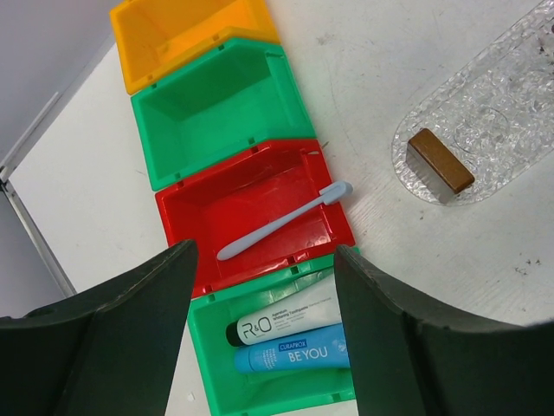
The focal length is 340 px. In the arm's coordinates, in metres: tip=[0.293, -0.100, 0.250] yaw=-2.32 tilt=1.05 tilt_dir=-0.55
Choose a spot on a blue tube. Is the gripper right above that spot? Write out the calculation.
Blue tube: pixel (318, 348)
Spot straight below the gripper: (343, 255)
Gap right in the image ≈ -0.020 m
Gap up in the image ≈ -0.091 m
Image right, in the arm's axes = (cos(yaw), sin(yaw)) = (cos(-2.32), sin(-2.32)) = (-0.681, -0.732)
Image up, in the arm's axes = (-sin(yaw), cos(yaw)) = (0.732, -0.681)
Move = gap right × image right + gap up × image up = -0.020 × (-0.681, -0.732) + (-0.091) × (0.732, -0.681) = (-0.053, 0.077) m
Goal = tip + move = (0.293, -0.100) + (-0.053, 0.077) = (0.240, -0.023) m
Distance to move = √((-0.053)² + 0.077²) = 0.093 m
Lined up (within 0.02 m)? 0.093 ≥ 0.02, so no
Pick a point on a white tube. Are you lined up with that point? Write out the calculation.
White tube: pixel (312, 308)
Spot straight below the gripper: (343, 255)
Gap right in the image ≈ -0.025 m
Gap up in the image ≈ -0.051 m
Image right, in the arm's axes = (cos(yaw), sin(yaw)) = (cos(-2.32), sin(-2.32)) = (-0.681, -0.732)
Image up, in the arm's axes = (-sin(yaw), cos(yaw)) = (0.732, -0.681)
Move = gap right × image right + gap up × image up = -0.025 × (-0.681, -0.732) + (-0.051) × (0.732, -0.681) = (-0.020, 0.053) m
Goal = tip + move = (0.293, -0.100) + (-0.020, 0.053) = (0.273, -0.047) m
Distance to move = √((-0.020)² + 0.053²) = 0.057 m
Lined up (within 0.02 m)? 0.057 ≥ 0.02, so no
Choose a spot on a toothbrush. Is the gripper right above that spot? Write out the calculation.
Toothbrush: pixel (339, 190)
Spot straight below the gripper: (343, 255)
Gap right in the image ≈ 0.006 m
Gap up in the image ≈ 0.060 m
Image right, in the arm's axes = (cos(yaw), sin(yaw)) = (cos(-2.32), sin(-2.32)) = (-0.681, -0.732)
Image up, in the arm's axes = (-sin(yaw), cos(yaw)) = (0.732, -0.681)
Move = gap right × image right + gap up × image up = 0.006 × (-0.681, -0.732) + 0.060 × (0.732, -0.681) = (0.040, -0.045) m
Goal = tip + move = (0.293, -0.100) + (0.040, -0.045) = (0.333, -0.145) m
Distance to move = √(0.040² + (-0.045)²) = 0.060 m
Lined up (within 0.02 m)? 0.060 ≥ 0.02, so no
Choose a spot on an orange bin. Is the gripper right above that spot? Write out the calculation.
Orange bin: pixel (162, 35)
Spot straight below the gripper: (343, 255)
Gap right in the image ≈ -0.236 m
Gap up in the image ≈ 0.294 m
Image right, in the arm's axes = (cos(yaw), sin(yaw)) = (cos(-2.32), sin(-2.32)) = (-0.681, -0.732)
Image up, in the arm's axes = (-sin(yaw), cos(yaw)) = (0.732, -0.681)
Move = gap right × image right + gap up × image up = -0.236 × (-0.681, -0.732) + 0.294 × (0.732, -0.681) = (0.376, -0.027) m
Goal = tip + move = (0.293, -0.100) + (0.376, -0.027) = (0.669, -0.127) m
Distance to move = √(0.376² + (-0.027)²) = 0.377 m
Lined up (within 0.02 m)? 0.377 ≥ 0.02, so no
